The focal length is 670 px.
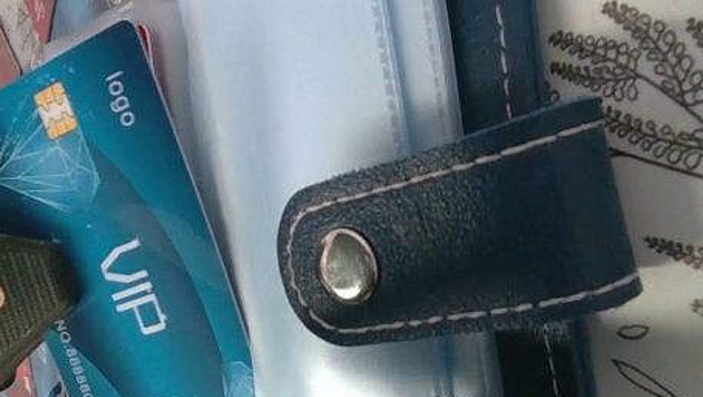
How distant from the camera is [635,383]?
0.08 meters

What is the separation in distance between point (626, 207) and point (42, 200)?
12.2 cm

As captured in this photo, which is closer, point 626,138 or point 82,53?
point 626,138

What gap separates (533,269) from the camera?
0.07 meters

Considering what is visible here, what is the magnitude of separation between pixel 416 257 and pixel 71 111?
9.7 centimetres

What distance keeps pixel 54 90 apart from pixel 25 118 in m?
0.01

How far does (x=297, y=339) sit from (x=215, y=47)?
55mm

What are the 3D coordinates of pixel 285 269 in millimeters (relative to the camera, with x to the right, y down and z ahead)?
(-9, 9, 88)

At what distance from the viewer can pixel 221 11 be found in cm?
11.6

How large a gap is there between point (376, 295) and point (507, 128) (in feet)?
0.09

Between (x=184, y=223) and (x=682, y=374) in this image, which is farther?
(x=184, y=223)

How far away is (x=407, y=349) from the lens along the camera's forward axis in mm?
98

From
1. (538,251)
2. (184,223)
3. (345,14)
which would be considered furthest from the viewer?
(184,223)

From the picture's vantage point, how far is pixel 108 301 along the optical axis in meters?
0.14

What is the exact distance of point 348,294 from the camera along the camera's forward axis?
8.3cm

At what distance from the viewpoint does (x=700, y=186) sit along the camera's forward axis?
0.07 meters

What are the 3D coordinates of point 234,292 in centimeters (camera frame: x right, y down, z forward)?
(-2.5, 1.9, 13.6)

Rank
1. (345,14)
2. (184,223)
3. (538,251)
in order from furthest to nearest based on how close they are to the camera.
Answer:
(184,223) → (345,14) → (538,251)

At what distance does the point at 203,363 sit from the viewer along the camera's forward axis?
0.457 ft

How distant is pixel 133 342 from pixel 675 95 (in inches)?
4.63

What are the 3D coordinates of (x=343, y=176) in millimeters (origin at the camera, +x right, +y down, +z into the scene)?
(-1, -3, 80)

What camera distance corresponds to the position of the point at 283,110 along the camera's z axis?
0.11 metres

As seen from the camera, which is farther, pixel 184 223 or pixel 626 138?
pixel 184 223
